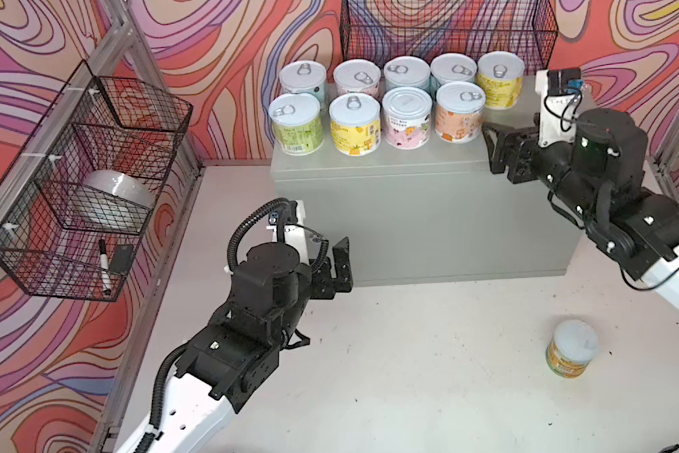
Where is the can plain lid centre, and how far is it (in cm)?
(408, 108), 73.7 cm
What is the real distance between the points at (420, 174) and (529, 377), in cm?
43.1
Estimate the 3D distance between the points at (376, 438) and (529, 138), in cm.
55.6
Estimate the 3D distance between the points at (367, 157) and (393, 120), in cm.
7.1
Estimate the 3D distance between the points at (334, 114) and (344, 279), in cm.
24.3
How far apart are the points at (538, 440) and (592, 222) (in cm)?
48.0
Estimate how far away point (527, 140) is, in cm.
60.0
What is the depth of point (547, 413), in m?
0.86
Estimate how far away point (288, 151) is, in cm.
74.9
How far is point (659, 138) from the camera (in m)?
1.24
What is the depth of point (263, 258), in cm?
54.3
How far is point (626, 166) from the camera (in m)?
0.49
